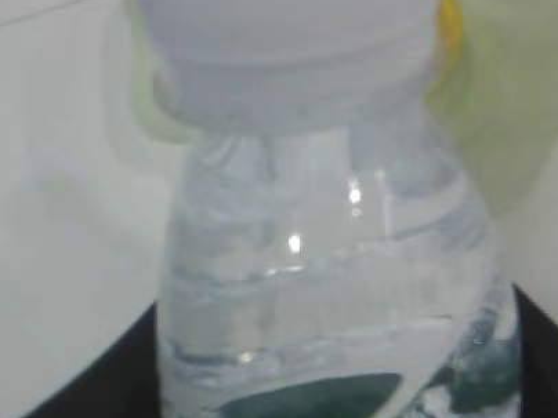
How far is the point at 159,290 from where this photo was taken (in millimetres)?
294

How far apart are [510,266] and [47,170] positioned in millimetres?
221

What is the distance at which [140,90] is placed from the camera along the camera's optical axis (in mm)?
292

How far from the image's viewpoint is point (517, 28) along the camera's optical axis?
31.5cm

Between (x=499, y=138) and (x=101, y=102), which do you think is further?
(x=101, y=102)

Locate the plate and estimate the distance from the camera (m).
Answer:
(551,47), 0.295 m

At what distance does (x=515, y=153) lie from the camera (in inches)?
11.67

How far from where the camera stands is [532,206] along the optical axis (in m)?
0.287

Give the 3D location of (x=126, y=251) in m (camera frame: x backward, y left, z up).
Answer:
(-0.314, 0.068, -0.019)

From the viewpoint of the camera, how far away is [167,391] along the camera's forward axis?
3.73 inches

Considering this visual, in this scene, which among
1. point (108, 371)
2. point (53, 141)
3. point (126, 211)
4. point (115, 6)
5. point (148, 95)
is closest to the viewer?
point (108, 371)

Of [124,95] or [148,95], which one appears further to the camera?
[124,95]

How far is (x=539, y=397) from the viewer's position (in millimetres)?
86

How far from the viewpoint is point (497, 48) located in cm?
31.7

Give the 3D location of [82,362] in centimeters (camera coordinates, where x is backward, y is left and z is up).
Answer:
(-29.6, 8.0, -6.2)

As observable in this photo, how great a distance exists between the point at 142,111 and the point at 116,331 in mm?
94

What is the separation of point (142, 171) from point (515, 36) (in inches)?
7.51
